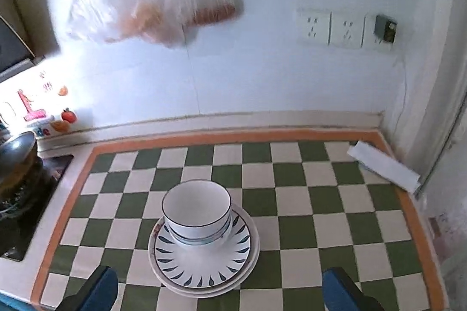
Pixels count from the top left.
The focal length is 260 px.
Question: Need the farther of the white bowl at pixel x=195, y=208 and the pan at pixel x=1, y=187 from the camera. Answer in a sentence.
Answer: It would be the pan.

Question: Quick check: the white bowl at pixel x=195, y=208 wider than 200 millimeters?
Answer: No.

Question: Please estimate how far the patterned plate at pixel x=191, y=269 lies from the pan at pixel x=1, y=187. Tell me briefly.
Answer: Approximately 555 millimeters.

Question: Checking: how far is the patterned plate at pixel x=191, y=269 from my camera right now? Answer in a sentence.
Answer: The patterned plate at pixel x=191, y=269 sits about 462 millimeters away.

